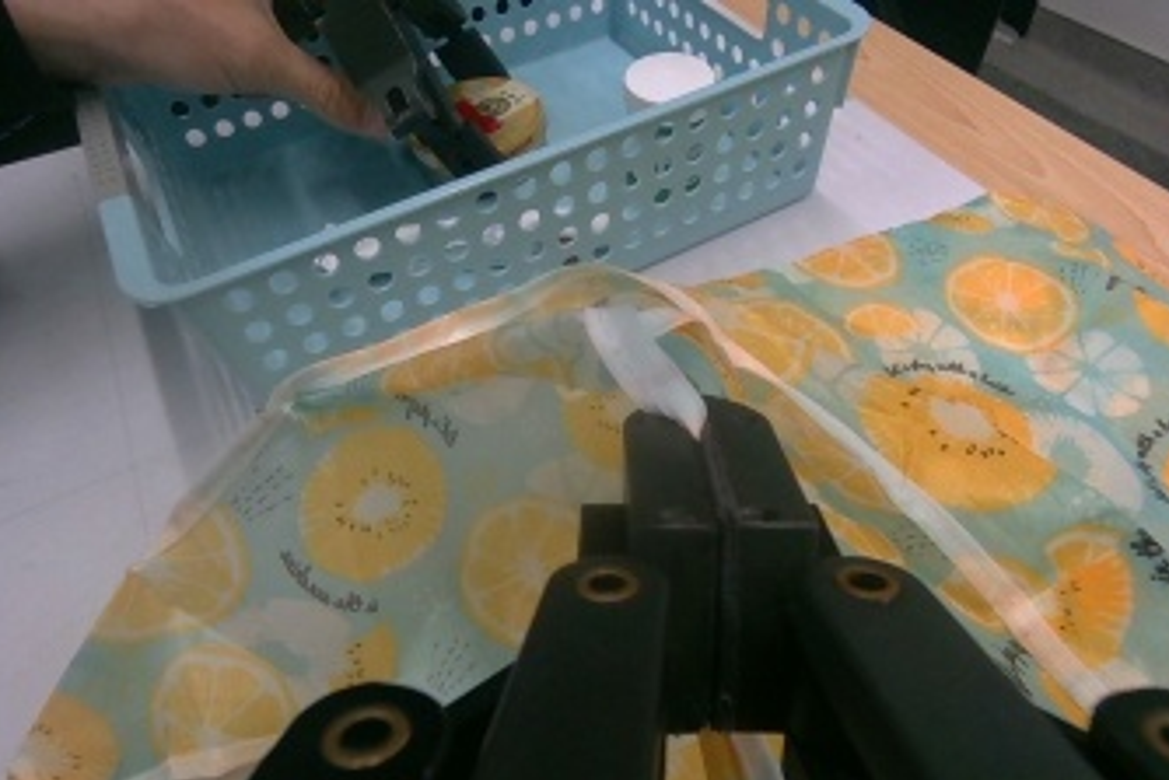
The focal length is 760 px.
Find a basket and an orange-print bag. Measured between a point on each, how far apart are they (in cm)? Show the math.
Basket: at (232, 208), depth ≈ 38.5 cm
Orange-print bag: at (1051, 445), depth ≈ 27.1 cm
Difference across the image ≈ 37.1 cm
Depth difference = 38.5 − 27.1 = 11.4 cm
Straight-line distance = √(difference across the image² + depth difference²) = √(37.1² + 11.4²) = 38.8 cm
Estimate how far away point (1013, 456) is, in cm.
26.6
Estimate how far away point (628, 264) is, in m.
0.34
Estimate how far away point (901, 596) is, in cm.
6.9
